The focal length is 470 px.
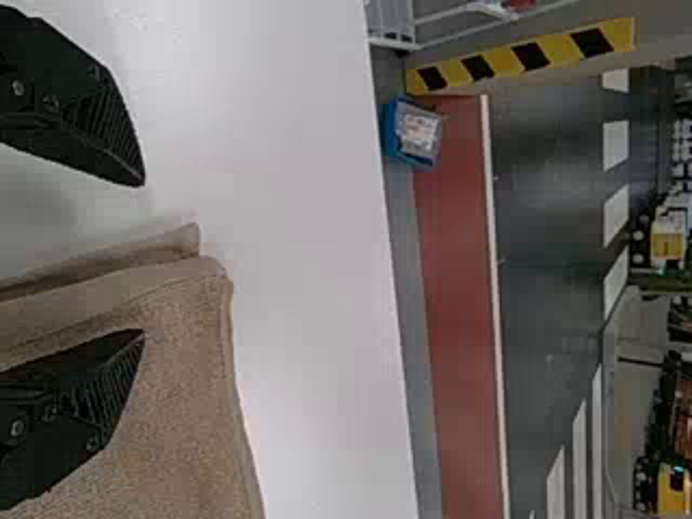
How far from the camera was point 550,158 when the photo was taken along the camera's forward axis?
12.656 feet

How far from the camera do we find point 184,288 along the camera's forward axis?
9.03 inches

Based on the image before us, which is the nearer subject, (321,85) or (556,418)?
(321,85)

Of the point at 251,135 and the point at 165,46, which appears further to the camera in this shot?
the point at 251,135

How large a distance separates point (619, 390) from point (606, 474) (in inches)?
44.97

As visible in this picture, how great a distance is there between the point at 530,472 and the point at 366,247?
386.9 centimetres

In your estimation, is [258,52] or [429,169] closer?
[258,52]

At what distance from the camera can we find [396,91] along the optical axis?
193.6cm

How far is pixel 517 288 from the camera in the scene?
3.27 m

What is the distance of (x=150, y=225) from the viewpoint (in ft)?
0.72

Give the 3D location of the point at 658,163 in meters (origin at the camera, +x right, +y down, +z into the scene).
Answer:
(6.132, -1.901, 9.622)

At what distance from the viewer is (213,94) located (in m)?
0.25

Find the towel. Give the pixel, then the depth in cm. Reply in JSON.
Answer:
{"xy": [178, 401], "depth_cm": 23.4}

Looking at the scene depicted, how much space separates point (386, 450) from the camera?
402 mm

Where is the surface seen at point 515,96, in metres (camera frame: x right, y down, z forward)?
(1.113, -1.081, 3.166)

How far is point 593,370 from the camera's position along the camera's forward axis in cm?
542.6

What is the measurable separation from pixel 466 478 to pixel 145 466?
2.77 meters

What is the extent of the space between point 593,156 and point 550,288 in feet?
6.98
